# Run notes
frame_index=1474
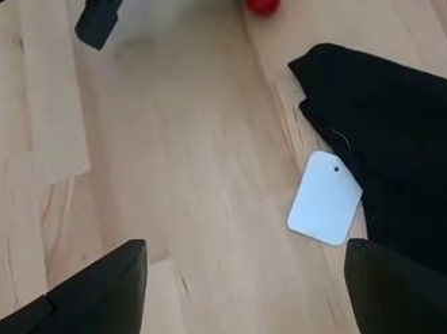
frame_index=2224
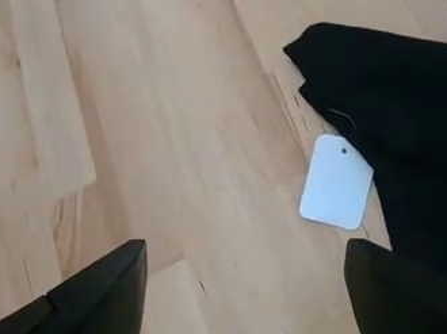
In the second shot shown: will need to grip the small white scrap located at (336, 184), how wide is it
Approximately 3.6 centimetres
